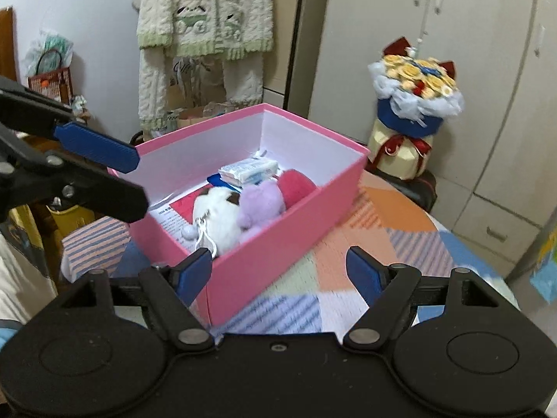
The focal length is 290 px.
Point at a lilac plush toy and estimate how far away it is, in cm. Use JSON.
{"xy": [262, 203], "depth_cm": 31.9}
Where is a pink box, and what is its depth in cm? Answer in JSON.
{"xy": [178, 161], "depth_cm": 39.3}
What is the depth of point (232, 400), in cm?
4.0
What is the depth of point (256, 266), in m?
0.267
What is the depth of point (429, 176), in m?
0.884
